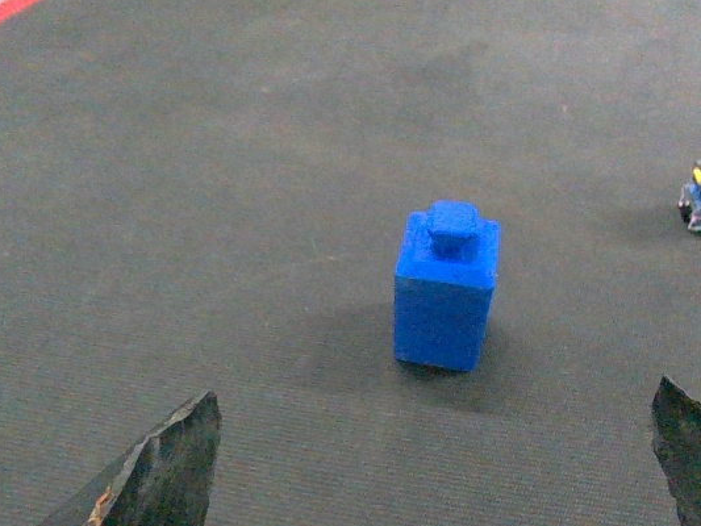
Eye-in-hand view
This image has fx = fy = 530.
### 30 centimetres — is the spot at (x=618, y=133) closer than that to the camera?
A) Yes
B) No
B) No

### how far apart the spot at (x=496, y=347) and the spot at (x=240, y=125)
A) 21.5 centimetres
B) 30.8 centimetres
B) 30.8 centimetres

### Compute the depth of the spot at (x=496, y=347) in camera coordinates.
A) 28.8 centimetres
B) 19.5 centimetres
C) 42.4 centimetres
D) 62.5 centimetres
A) 28.8 centimetres

